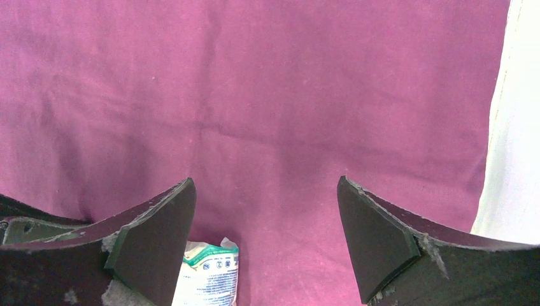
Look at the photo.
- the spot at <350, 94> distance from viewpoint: 230 mm.
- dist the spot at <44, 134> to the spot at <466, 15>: 372 mm.
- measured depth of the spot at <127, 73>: 235 mm.
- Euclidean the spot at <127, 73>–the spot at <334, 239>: 230 mm.
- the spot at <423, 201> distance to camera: 233 mm.
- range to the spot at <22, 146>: 244 mm.
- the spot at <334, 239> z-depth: 239 mm.
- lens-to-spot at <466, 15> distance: 221 mm.
